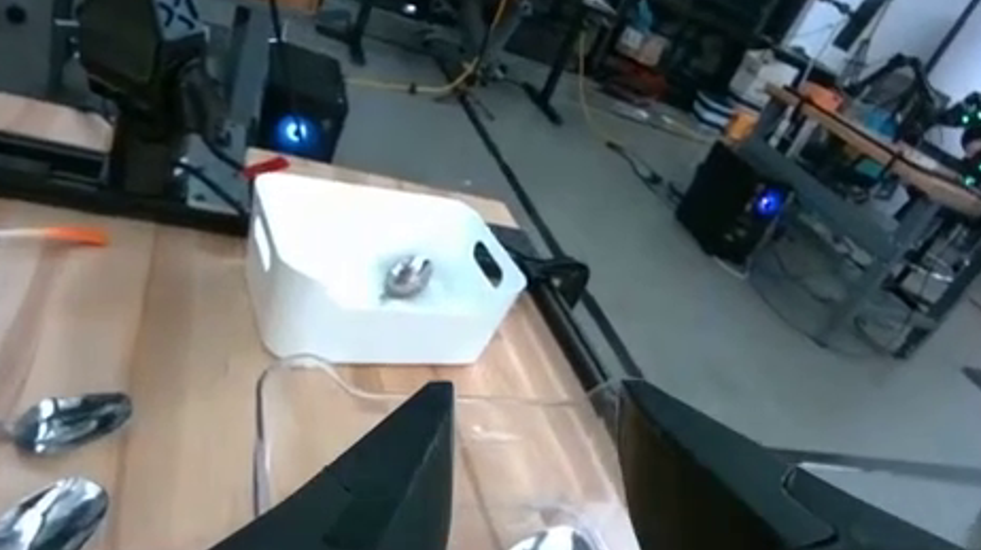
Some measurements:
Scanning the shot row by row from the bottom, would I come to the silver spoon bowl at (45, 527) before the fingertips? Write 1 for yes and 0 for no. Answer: 1.
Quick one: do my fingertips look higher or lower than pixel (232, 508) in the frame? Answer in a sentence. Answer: The fingertips are higher in the frame.
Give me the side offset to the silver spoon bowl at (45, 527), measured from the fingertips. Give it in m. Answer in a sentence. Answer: The lateral move that lines the hand up with the silver spoon bowl at (45, 527) is 0.209 m left.
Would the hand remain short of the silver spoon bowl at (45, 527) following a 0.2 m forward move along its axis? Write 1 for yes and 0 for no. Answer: 0
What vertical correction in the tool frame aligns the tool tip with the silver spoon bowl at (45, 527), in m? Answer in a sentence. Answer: In the gripper's frame, the silver spoon bowl at (45, 527) sits relative to its pointing line, up or down, at 0.149 m down.
